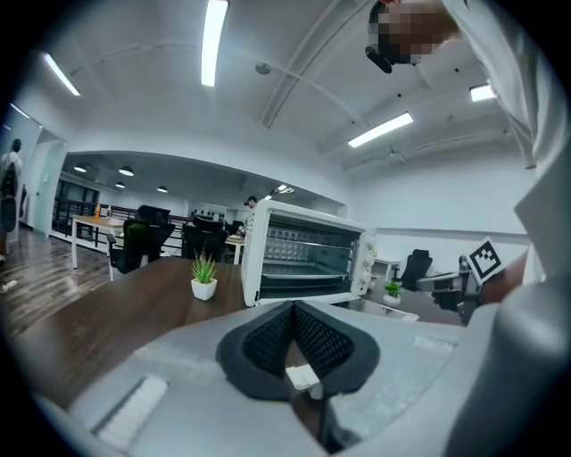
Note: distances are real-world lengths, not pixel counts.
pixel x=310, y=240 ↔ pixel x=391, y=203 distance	3.07 metres.
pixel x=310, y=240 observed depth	0.62 metres.
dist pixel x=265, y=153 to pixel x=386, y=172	2.90 metres.
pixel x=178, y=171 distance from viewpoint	3.38 metres.
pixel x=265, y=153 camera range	2.65 metres.
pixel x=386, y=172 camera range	2.71 metres.
